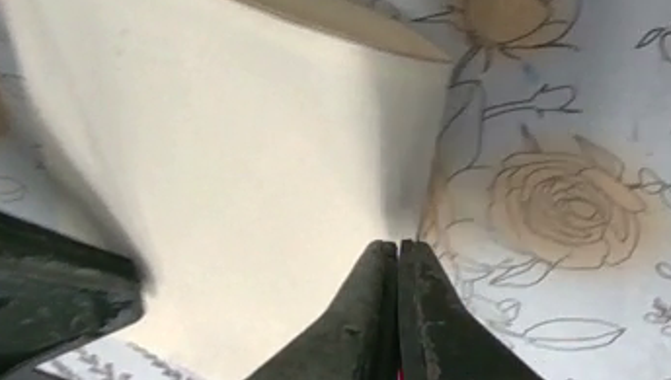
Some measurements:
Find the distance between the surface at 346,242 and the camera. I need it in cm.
around 16.6 cm

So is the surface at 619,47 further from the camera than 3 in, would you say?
yes

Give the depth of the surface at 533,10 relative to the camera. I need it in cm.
around 12.1 cm

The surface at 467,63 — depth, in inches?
around 5.2 in

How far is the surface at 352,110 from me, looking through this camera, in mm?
around 140 mm

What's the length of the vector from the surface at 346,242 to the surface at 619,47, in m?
around 0.069 m

